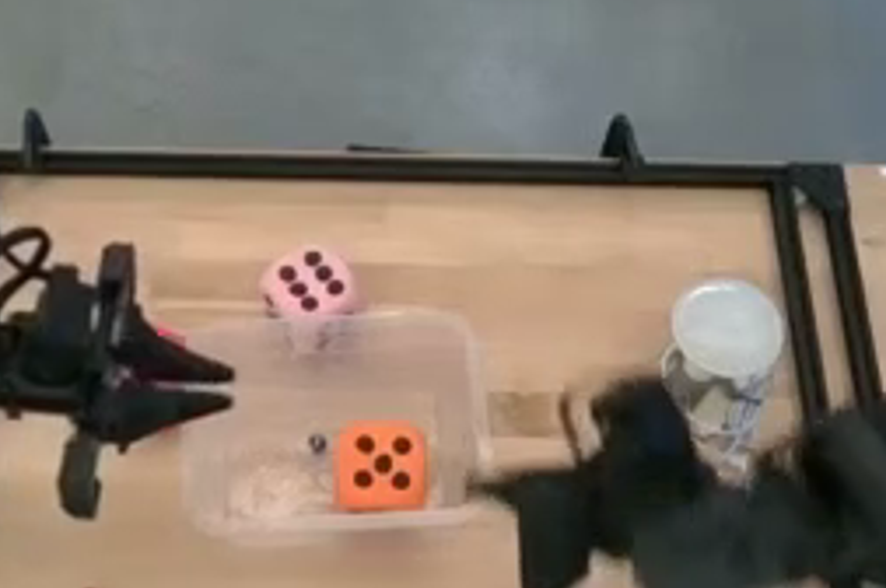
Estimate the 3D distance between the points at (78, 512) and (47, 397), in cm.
7.6
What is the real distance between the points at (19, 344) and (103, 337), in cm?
5.3
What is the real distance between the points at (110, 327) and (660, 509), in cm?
36.9
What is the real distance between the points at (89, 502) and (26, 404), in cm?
8.2
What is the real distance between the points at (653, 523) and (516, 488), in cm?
10.2
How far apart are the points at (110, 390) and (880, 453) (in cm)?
44.5
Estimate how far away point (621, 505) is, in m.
0.673
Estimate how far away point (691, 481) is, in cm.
66.1
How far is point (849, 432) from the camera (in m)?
0.590
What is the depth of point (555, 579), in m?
0.636
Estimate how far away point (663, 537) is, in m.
0.577
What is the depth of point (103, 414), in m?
0.691
